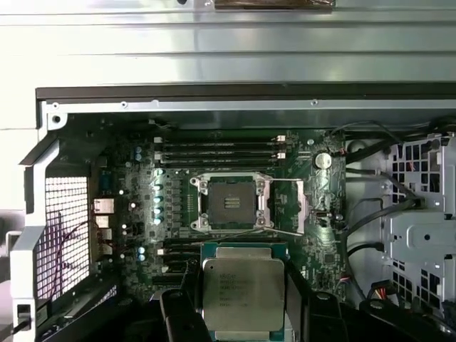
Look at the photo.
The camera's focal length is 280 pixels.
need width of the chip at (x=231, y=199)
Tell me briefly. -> In reality, the chip at (x=231, y=199) is 5.7 cm wide.
